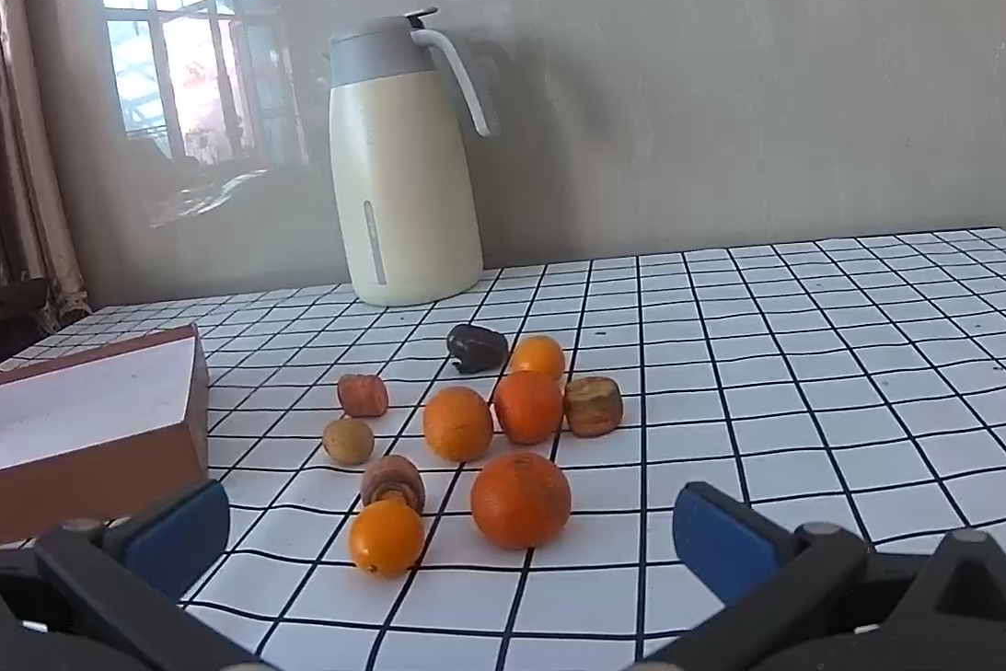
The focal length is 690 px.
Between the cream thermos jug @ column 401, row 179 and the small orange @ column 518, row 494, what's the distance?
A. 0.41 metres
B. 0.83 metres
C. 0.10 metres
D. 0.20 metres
A
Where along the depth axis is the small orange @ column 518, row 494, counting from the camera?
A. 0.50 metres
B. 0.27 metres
B
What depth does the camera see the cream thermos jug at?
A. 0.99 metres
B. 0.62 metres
B
